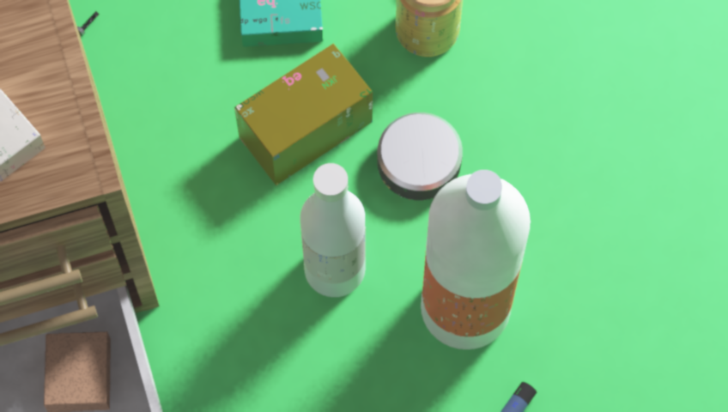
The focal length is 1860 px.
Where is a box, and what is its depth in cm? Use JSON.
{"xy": [77, 372], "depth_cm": 175.3}
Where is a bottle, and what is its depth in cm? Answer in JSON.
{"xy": [333, 234], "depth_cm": 168.4}
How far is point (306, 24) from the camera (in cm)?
190.5
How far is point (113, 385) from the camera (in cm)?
177.4
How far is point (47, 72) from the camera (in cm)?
157.9
